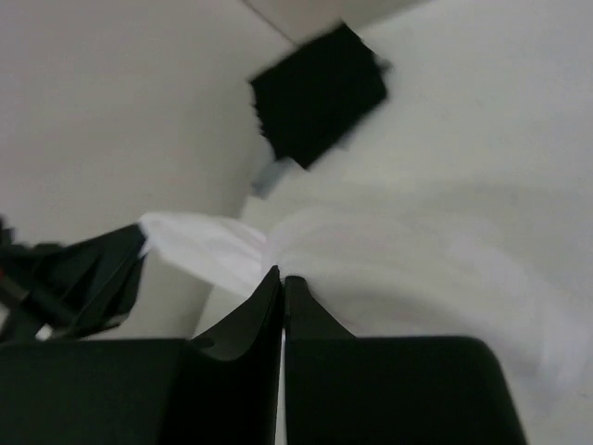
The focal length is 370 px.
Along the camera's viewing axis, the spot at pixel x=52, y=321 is 26.7 cm out.
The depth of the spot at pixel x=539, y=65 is 37.2 cm.
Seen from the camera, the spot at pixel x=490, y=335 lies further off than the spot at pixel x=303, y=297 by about 18.8 cm.
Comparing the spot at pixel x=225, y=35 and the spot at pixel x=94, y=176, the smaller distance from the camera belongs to the spot at pixel x=94, y=176.
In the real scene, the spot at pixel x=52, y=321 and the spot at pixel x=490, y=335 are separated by 34.1 cm, point to point.
